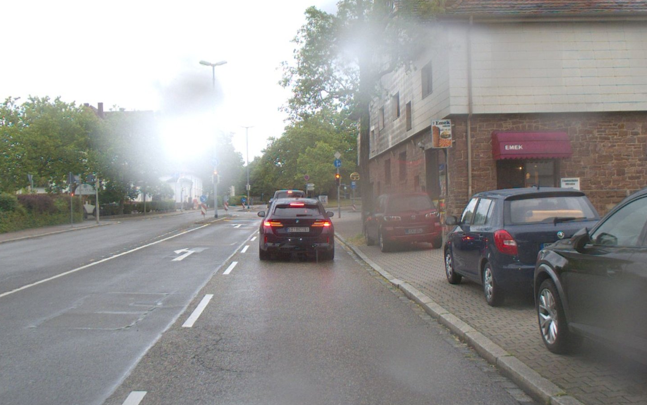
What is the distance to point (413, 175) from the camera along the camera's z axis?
30436mm

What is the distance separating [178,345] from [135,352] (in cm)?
52

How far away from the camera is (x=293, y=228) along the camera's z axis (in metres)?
17.3

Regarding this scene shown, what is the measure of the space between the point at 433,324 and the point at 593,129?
682 inches

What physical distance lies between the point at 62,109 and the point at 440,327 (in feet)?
235

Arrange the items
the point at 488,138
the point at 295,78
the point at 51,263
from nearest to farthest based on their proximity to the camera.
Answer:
the point at 51,263 → the point at 488,138 → the point at 295,78

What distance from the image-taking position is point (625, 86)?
2391cm

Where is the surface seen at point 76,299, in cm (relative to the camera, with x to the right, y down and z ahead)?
(-368, 138, 1069)

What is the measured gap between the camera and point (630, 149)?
24.2 metres

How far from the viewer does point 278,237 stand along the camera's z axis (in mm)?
17316

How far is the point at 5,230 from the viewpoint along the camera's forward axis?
36328 mm

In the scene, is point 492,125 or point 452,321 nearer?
point 452,321

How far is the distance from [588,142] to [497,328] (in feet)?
57.6

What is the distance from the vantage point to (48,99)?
74.5 metres

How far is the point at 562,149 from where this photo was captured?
2320 cm

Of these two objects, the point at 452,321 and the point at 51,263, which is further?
the point at 51,263

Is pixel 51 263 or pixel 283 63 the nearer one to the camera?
pixel 51 263

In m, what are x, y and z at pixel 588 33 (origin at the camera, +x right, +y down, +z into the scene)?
(8.64, -5.24, 23.85)

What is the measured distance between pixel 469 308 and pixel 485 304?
15.8 inches

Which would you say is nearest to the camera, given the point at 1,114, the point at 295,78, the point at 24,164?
the point at 295,78

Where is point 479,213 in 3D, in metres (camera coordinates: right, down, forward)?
(2.00, 0.13, 9.36)

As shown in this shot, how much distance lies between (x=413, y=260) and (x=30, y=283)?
8.45 metres

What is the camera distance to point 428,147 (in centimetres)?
2773
